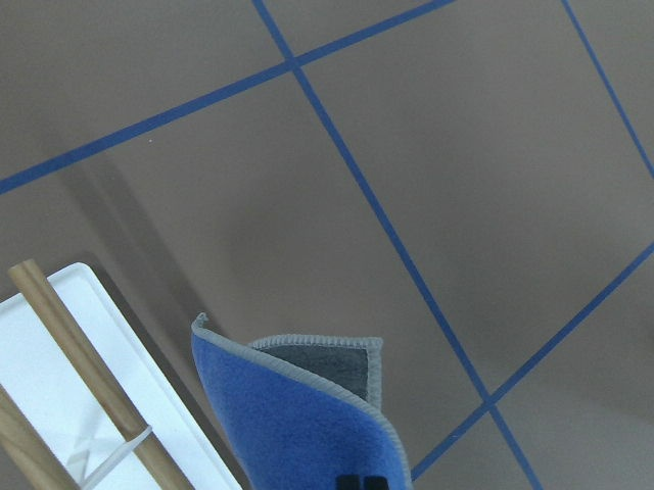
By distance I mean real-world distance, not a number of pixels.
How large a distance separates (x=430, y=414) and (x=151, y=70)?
1.346 feet

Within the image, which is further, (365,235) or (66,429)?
(365,235)

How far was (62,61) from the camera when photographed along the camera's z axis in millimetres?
386

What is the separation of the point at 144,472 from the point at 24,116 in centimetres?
29.2

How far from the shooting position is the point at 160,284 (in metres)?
0.391

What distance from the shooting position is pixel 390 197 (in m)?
0.483

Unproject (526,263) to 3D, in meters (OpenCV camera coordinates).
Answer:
(0.225, 0.018, 0.537)

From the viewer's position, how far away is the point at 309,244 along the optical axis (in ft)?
1.456

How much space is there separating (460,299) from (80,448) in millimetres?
367

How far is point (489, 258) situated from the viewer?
0.519 m

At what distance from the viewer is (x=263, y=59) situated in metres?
0.451

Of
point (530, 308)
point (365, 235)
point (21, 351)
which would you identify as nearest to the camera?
point (21, 351)

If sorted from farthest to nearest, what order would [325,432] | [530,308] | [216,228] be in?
1. [530,308]
2. [216,228]
3. [325,432]

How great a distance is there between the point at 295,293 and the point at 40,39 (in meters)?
0.297

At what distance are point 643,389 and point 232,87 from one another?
1.934 feet

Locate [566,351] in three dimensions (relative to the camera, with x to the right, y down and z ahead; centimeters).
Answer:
(27.3, 11.9, 54.2)

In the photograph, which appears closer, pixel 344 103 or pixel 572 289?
pixel 344 103

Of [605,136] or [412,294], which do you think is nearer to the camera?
[412,294]

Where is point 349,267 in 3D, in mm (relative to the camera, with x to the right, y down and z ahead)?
(22, 19, 456)

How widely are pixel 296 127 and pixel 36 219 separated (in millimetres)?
234

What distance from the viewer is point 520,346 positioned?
0.518m

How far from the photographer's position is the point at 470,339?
49.6 cm

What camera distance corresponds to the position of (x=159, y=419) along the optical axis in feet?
1.231
